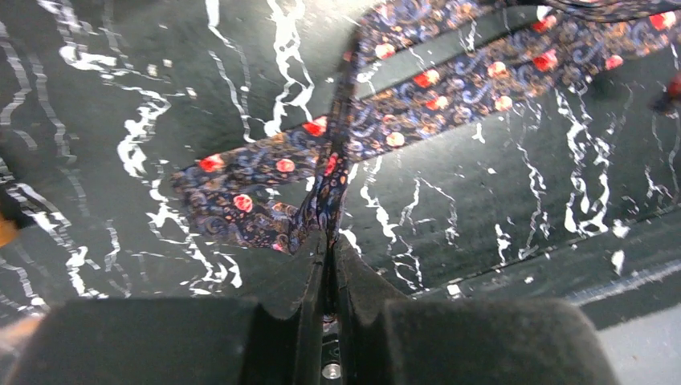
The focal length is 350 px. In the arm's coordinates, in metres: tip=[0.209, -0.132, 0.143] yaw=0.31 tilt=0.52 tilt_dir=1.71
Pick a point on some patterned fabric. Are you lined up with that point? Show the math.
Patterned fabric: pixel (568, 47)
Spot straight below the gripper: (314, 160)
Gap right in the picture ≈ 0.187 m
Gap up in the picture ≈ 0.083 m
Picture right, in the arm's axes = (cos(yaw), sin(yaw)) = (cos(0.31), sin(0.31)) = (0.952, 0.305)
Picture up, in the arm's axes = (-sin(yaw), cos(yaw)) = (-0.305, 0.952)
Move = gap right × picture right + gap up × picture up = 0.187 × (0.952, 0.305) + 0.083 × (-0.305, 0.952) = (0.153, 0.136) m
Target = tip + move = (0.209, -0.132) + (0.153, 0.136) = (0.362, 0.004) m
Length of the move = √(0.153² + 0.136²) = 0.205 m
Lined up (within 0.02 m)? 0.205 ≥ 0.02, so no
